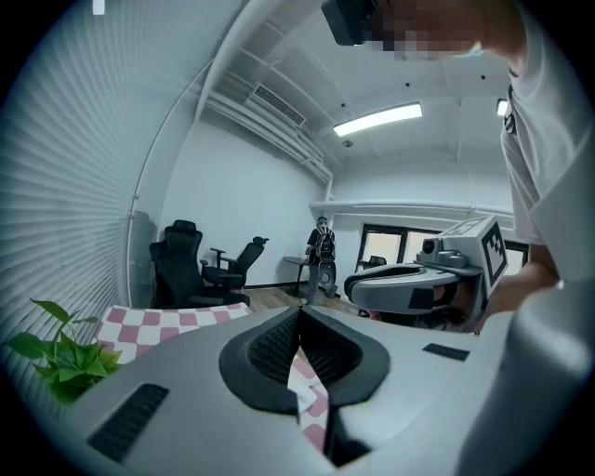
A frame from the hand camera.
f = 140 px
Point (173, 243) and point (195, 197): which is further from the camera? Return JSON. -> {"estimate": "point (195, 197)"}
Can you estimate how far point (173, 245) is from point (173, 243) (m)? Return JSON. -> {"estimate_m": 0.02}
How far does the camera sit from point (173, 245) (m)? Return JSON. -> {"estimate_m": 0.93}
